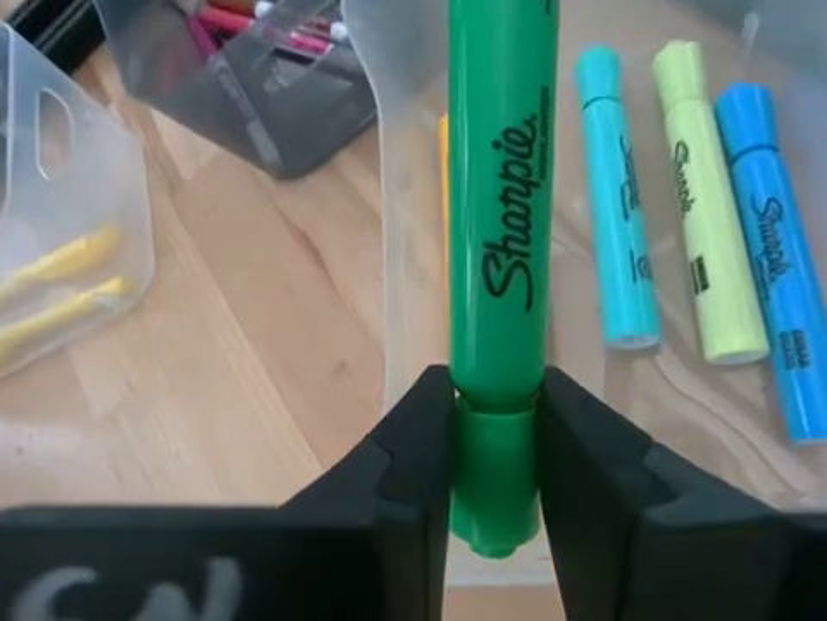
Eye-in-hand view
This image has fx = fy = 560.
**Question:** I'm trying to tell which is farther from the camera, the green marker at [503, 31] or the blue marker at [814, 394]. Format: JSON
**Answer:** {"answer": "blue marker"}

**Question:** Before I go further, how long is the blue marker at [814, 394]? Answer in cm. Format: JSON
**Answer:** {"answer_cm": 12.0}

